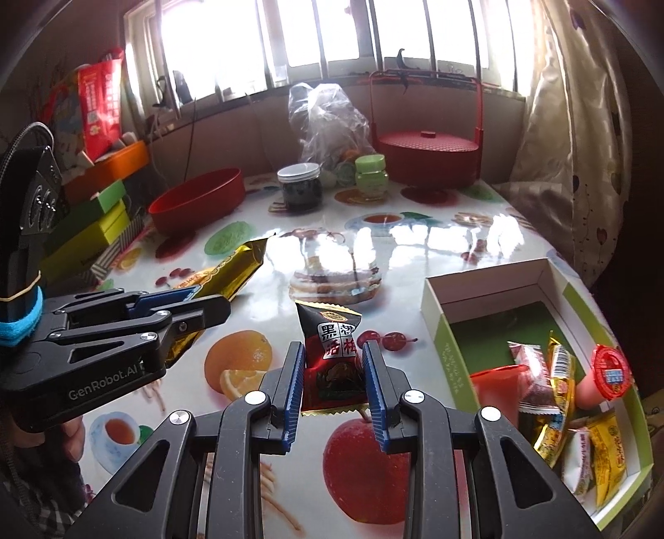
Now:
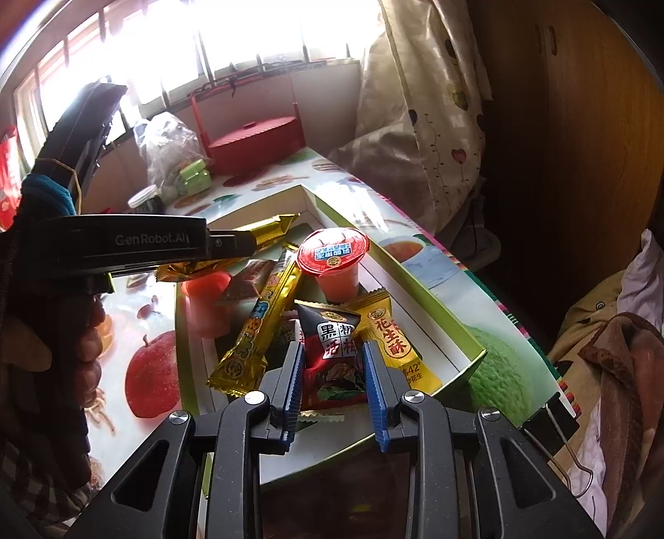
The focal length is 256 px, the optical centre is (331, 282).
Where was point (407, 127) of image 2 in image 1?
[566, 190]
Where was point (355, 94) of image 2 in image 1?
[517, 133]
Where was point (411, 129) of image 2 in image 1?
[571, 195]
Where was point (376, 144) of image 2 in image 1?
[535, 197]
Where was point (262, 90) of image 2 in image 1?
[434, 97]
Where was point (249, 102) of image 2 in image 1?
[419, 106]
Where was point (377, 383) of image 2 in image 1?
on the gripper
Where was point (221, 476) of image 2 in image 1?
on the gripper
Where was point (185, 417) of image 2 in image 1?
on the gripper
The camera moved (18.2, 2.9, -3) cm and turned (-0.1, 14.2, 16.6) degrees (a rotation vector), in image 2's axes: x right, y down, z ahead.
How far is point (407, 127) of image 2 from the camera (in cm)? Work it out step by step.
In image 1: (566, 190)
Lens distortion: too large to triangulate
Estimated depth ≈ 54.3 cm
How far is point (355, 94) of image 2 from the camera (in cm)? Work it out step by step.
In image 1: (517, 133)
Lens distortion: too large to triangulate
Estimated depth ≈ 63.2 cm
